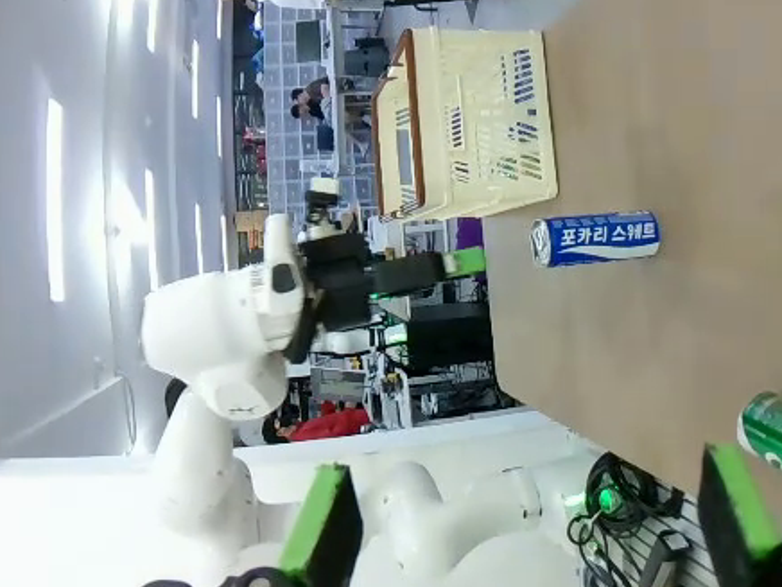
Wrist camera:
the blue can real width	50mm
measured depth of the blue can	657mm
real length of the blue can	140mm
